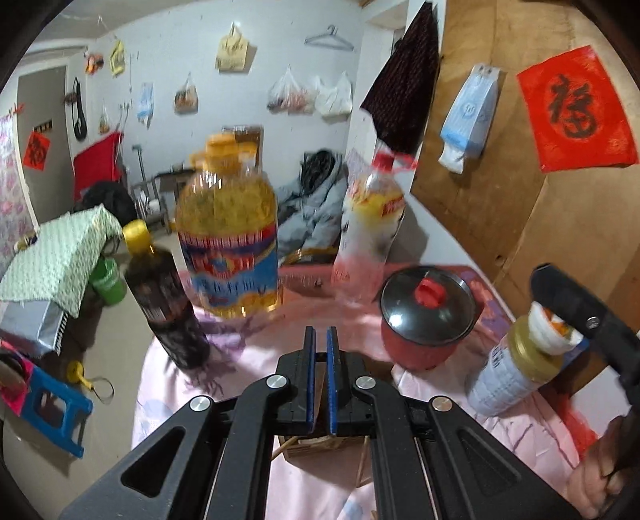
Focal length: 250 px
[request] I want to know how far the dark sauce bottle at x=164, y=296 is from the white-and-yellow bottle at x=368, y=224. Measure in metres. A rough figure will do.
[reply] roughly 0.31 m
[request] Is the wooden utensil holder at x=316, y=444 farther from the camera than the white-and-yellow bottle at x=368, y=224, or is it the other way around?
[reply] It would be the white-and-yellow bottle.
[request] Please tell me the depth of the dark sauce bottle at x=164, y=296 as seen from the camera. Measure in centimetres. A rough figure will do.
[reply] Looks like 27 cm.
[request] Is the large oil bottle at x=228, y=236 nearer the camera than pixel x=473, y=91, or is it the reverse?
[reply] It looks like the large oil bottle at x=228, y=236 is nearer.
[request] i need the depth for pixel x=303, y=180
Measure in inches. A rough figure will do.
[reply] That's 42 in.
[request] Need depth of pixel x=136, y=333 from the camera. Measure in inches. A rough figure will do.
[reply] Around 45 in.
